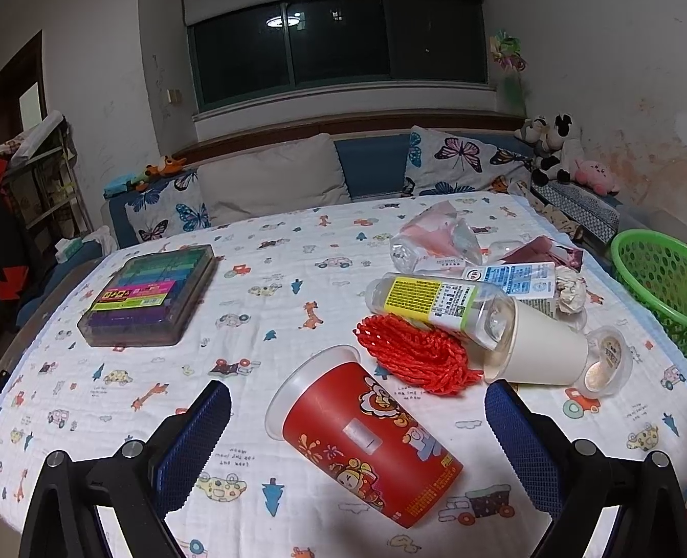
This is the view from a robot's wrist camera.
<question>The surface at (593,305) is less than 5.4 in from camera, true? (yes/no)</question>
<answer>No.</answer>
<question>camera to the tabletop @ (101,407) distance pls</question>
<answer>Roughly 10.4 in.</answer>
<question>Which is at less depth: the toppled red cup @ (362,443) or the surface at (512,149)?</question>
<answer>The toppled red cup @ (362,443).</answer>
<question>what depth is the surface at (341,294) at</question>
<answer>Roughly 15.6 in.</answer>
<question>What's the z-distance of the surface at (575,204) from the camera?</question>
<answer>Roughly 39.9 in.</answer>
